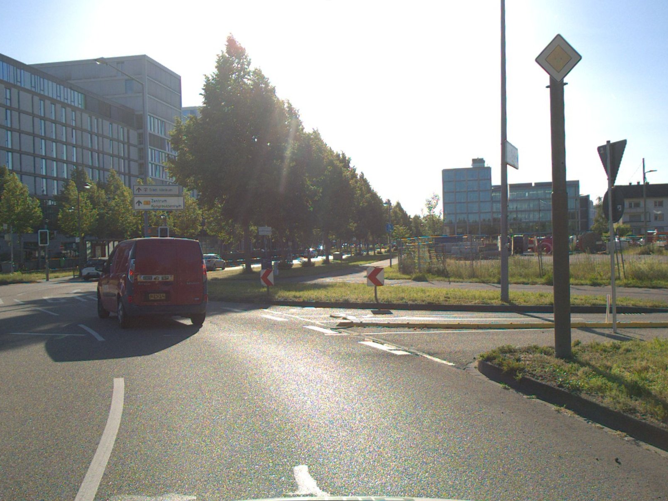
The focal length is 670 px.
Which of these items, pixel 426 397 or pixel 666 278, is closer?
pixel 426 397

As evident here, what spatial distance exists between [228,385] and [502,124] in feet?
41.1

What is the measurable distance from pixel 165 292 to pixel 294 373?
210 inches

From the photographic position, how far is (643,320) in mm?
14027

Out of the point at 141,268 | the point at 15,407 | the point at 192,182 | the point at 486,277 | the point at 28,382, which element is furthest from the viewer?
the point at 192,182

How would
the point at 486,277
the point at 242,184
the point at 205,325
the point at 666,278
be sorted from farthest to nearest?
the point at 242,184
the point at 486,277
the point at 666,278
the point at 205,325

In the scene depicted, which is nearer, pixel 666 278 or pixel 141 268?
pixel 141 268

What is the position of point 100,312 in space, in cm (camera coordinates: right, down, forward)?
(-628, 159, 1806)

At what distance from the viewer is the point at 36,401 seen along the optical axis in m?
7.04

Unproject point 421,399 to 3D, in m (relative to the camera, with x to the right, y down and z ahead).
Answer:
(0.92, 1.48, 7.05)

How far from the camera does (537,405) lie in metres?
6.76

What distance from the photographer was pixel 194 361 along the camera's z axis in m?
9.48

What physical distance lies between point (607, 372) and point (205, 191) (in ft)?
128

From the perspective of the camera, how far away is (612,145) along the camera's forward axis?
467 inches

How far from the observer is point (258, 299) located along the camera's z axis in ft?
67.7

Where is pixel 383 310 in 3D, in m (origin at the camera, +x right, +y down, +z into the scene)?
(1.32, 1.51, 17.84)

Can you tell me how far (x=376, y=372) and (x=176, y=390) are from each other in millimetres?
2532

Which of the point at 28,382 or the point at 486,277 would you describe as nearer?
the point at 28,382

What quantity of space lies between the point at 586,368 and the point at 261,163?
1399 inches

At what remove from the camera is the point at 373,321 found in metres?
15.0

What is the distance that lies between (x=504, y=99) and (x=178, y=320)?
1023 centimetres

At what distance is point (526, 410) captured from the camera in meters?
6.60

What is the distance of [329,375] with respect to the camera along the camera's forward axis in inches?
330
